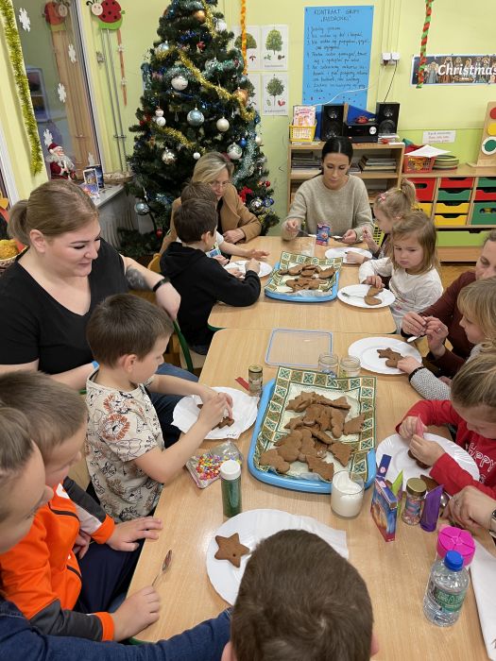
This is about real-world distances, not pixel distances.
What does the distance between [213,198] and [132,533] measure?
1.97 metres

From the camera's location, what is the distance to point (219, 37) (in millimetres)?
3740

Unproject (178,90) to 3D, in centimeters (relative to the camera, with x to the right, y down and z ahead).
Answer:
(-57, -197, 378)

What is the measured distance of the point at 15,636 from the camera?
2.84 ft

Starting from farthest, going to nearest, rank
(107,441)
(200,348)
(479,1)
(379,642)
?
(479,1), (200,348), (107,441), (379,642)

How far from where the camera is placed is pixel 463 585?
967 mm

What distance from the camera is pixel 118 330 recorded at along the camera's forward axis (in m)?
1.42

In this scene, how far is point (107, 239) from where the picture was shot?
4625mm

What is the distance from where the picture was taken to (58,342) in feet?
5.97

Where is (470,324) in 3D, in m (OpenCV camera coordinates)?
(0.84, -0.02, 1.75)

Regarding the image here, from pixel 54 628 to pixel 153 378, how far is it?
3.22 feet

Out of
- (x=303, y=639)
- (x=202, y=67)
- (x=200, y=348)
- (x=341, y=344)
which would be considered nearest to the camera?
(x=303, y=639)

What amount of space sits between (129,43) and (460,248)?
4093 millimetres

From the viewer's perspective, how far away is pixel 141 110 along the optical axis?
399 cm

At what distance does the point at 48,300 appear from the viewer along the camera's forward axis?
70.6 inches

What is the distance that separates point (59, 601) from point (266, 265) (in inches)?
85.8

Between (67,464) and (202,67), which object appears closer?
(67,464)

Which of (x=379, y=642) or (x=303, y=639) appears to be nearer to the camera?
(x=303, y=639)

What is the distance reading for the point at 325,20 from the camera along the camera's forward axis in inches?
179

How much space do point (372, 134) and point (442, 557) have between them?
450cm

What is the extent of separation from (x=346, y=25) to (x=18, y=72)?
326 centimetres

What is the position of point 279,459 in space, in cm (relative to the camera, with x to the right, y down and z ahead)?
(9, 38, 137)
